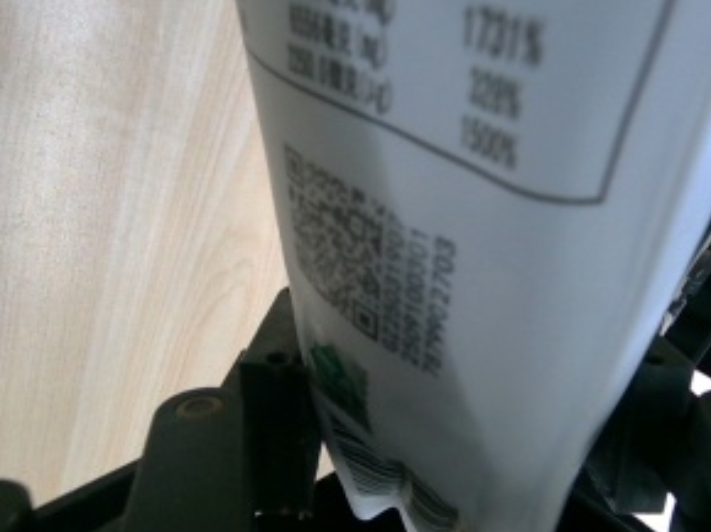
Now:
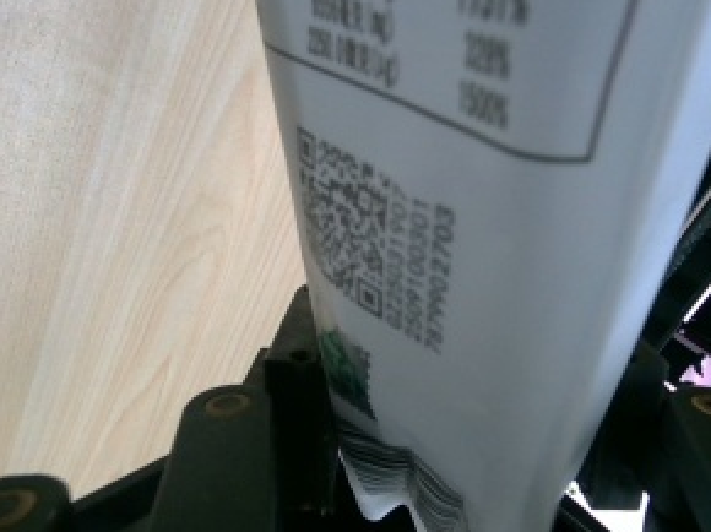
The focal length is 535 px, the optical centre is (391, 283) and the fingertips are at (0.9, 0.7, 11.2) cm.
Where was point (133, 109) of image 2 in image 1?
[155, 150]
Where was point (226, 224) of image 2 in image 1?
[254, 257]
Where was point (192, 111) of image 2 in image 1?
[213, 147]
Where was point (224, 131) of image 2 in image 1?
[246, 164]
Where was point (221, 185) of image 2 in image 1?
[247, 218]
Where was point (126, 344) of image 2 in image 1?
[162, 385]
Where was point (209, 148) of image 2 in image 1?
[232, 182]
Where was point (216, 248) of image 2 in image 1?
[246, 282]
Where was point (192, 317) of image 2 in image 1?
[225, 354]
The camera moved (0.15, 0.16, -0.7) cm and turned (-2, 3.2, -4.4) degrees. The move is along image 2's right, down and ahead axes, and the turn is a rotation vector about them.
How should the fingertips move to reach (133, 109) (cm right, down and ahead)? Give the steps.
Match in image 1: (155, 150)
Lens distortion: small
Corrected for the turn = (155, 150) rotated by (2, -3.2, 4.4) degrees = (128, 107)
Shift in x = 128 − 133 = -5 px, too small to triangulate
Estimated depth ≈ 19.1 cm
Right of the camera = (x − centre x) × depth / focal length = (133 − 391) × 19.1 / 535 = -9.2 cm
Down from the camera = (y − centre y) × depth / focal length = (109 − 283) × 19.1 / 535 = -6.2 cm
From the fingertips = (right, down, depth) − fingertips = (-9.2, -6.2, 19.1) − (0.9, 0.7, 11.2) = (-10.1, -6.9, 7.9) cm
Between the fingers? no
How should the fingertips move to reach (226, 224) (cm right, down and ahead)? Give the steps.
Match in image 1: (254, 257)
Lens distortion: small
Corrected for the turn = (254, 257) rotated by (2, -3.2, 4.4) degrees = (224, 226)
Shift in x = 224 − 226 = -2 px, too small to triangulate
Estimated depth ≈ 26.1 cm
Right of the camera = (x − centre x) × depth / focal length = (226 − 391) × 26.1 / 535 = -8.0 cm
Down from the camera = (y − centre y) × depth / focal length = (224 − 283) × 26.1 / 535 = -2.9 cm
From the fingertips = (right, down, depth) − fingertips = (-8.0, -2.9, 26.1) − (0.9, 0.7, 11.2) = (-8.9, -3.6, 14.9) cm
Between the fingers? no
